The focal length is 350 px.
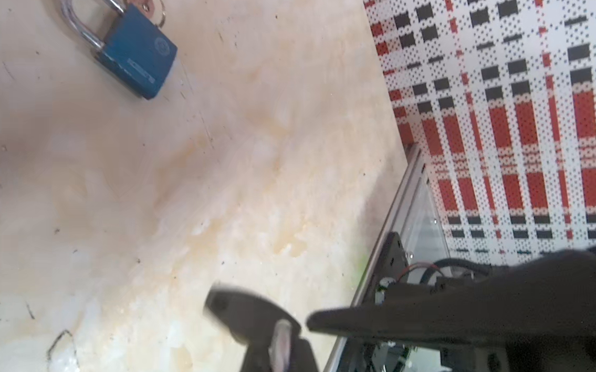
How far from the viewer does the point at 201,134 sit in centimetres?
23.5

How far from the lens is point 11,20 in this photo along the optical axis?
14.7 centimetres

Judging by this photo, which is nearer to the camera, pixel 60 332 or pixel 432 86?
pixel 60 332

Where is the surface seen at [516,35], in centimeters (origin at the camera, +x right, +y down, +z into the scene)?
(30.0, -19.6, 49.6)

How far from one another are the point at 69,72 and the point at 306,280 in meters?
0.242

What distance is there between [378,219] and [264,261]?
23.2cm

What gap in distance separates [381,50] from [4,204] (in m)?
0.557

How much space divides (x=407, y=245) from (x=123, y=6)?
47.9 centimetres

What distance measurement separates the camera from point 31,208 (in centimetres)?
15.2

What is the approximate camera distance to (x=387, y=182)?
509 mm

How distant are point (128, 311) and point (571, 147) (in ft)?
2.034

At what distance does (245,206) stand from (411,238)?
37.0 centimetres

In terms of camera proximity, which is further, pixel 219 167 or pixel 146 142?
pixel 219 167

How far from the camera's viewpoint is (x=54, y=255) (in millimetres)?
159

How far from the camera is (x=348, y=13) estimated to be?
44.4 cm

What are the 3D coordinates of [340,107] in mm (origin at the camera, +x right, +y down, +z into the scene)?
(48, -86, 406)

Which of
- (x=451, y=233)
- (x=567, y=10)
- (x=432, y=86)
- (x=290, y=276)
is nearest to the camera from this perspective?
(x=290, y=276)

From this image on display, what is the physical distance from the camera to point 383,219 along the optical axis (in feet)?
1.607

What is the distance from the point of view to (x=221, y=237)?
0.245 m

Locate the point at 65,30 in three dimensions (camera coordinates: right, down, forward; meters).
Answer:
(-0.116, -0.073, 0.166)

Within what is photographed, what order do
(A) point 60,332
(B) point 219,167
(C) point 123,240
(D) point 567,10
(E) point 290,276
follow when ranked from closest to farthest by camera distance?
(A) point 60,332 → (C) point 123,240 → (B) point 219,167 → (E) point 290,276 → (D) point 567,10

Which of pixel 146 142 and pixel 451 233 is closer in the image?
pixel 146 142

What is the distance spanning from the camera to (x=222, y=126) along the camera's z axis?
252 mm
